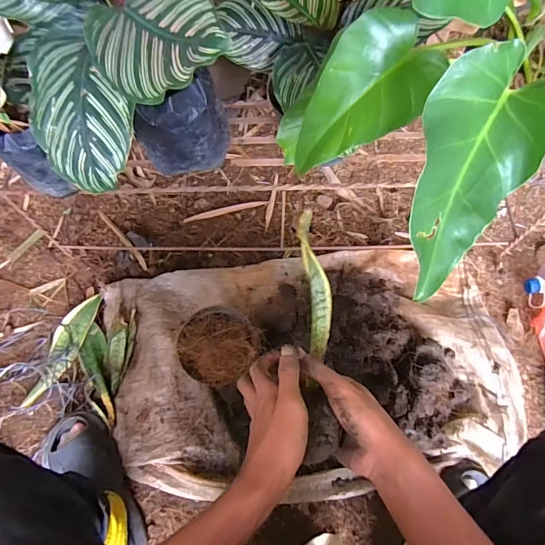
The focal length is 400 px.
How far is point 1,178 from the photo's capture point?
108.5 centimetres

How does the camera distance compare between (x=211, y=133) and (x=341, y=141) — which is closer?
(x=341, y=141)

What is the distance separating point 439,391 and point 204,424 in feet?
1.508

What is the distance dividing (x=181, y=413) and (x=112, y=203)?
575 mm

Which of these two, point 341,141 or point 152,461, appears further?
point 152,461

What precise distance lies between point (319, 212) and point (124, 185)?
20.30 inches

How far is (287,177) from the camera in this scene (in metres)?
1.055

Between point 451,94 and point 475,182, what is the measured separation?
73 mm

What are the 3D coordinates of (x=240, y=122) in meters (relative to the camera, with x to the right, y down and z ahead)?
(-0.091, -0.428, 1.126)

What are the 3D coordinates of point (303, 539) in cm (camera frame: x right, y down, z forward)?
(5.3, 46.2, 68.5)

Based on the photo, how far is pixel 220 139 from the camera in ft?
2.202

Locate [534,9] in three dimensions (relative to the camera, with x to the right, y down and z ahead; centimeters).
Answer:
(30.2, -30.3, 45.7)

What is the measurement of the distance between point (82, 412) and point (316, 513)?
19.12 inches

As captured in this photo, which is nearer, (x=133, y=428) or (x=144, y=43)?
(x=144, y=43)

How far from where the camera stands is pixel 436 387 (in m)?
0.775

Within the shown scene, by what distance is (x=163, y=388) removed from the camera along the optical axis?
2.606 ft

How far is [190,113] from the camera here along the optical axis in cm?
59.8

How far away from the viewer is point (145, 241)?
3.155ft

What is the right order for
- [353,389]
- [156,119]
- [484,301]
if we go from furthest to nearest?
[484,301] > [156,119] > [353,389]

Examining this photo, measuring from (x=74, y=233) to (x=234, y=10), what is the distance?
0.702m

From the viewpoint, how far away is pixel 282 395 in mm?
361

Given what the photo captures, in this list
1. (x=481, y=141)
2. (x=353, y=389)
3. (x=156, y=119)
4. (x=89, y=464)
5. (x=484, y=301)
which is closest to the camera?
(x=481, y=141)

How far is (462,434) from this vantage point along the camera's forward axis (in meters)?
0.731
